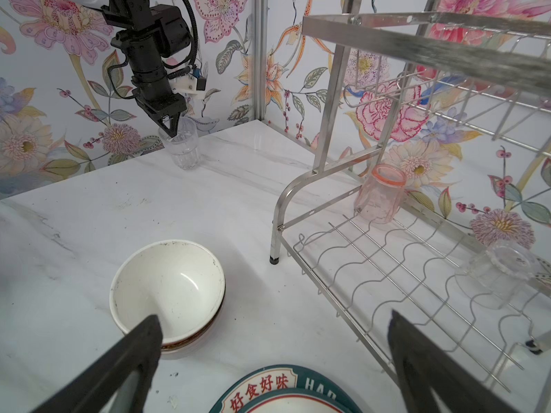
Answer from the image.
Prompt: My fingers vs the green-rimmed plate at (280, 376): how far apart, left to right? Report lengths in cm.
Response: Roughly 1.1cm right.

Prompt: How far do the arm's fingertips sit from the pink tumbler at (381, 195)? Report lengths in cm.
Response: About 35.0cm straight-line.

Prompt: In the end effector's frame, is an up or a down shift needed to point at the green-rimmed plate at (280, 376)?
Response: The gripper should go down.

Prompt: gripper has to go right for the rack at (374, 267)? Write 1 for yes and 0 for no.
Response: 1

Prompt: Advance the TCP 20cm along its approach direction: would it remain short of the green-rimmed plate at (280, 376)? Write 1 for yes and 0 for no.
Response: 0

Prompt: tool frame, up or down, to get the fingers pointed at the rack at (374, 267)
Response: Move the gripper down.

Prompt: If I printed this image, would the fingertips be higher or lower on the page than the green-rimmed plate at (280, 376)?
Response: The fingertips are higher in the image.

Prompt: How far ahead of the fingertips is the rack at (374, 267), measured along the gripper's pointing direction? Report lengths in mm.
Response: 247mm more.

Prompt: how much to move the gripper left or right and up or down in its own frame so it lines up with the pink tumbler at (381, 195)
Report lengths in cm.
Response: Move the gripper 18.7cm right and 8.7cm down.

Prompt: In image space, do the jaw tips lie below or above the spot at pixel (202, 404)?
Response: In the picture, the jaw tips are above the spot at pixel (202, 404).

